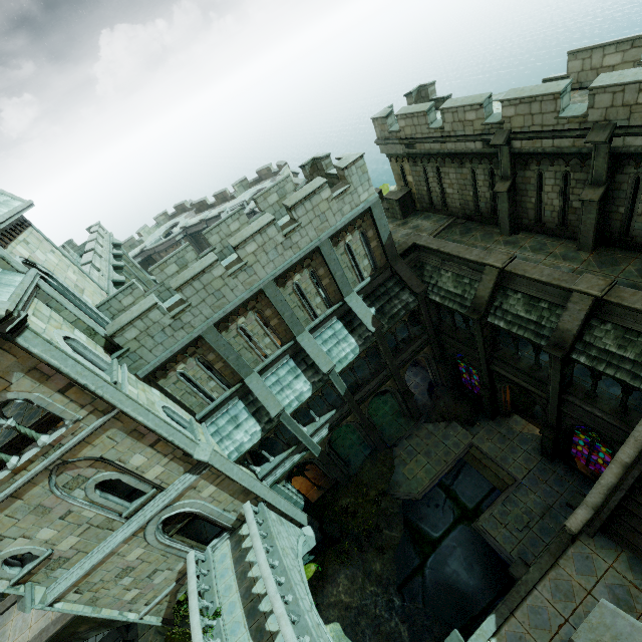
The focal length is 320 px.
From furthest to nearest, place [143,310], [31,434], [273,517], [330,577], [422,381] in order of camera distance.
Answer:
[422,381], [330,577], [273,517], [143,310], [31,434]

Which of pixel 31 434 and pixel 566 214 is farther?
pixel 566 214

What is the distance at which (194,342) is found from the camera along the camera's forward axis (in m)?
13.6

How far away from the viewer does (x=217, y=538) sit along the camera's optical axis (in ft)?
50.6

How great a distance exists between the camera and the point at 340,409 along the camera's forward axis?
59.8ft

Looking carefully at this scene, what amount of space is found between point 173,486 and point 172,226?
43273 mm

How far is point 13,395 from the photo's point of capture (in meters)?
8.91

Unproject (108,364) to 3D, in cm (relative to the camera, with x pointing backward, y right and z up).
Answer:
(-1152, -762, -157)

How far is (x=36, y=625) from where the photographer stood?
54.0 feet

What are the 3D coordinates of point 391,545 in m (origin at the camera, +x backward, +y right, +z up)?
(-18.06, 3.98, -12.62)

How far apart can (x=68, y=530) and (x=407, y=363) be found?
17.0m

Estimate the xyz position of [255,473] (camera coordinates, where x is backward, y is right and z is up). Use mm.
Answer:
(-17312, -3544, -8250)

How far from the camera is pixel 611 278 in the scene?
11.9 m

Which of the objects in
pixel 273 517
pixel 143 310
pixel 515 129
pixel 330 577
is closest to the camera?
pixel 143 310

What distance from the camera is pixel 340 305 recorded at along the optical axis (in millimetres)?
16703

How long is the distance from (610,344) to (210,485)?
53.2ft

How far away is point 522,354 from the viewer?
15586 millimetres

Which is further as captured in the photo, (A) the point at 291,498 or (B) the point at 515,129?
(A) the point at 291,498

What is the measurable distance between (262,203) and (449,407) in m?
17.5

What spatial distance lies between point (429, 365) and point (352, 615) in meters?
14.3

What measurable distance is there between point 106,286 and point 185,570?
14935 millimetres

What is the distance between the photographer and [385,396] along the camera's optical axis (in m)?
24.3

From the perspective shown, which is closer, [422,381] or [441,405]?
[441,405]
